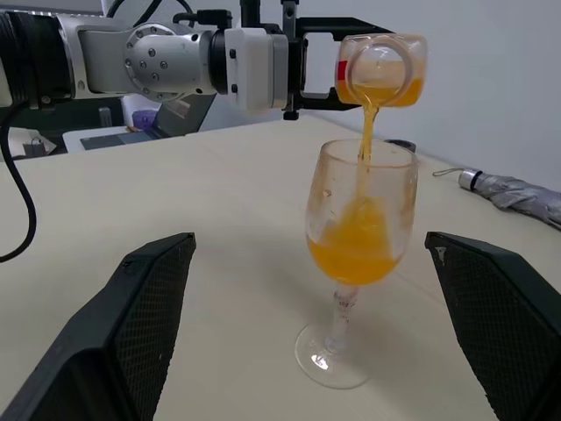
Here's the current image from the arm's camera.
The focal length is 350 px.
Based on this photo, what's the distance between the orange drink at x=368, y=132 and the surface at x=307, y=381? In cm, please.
18.2 cm

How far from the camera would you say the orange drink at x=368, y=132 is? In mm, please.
212 mm

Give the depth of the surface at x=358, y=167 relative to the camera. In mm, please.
184 mm

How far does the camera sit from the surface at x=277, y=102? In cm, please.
22.0 cm

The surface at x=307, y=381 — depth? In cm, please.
25.4 cm

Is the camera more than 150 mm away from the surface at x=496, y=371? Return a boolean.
False

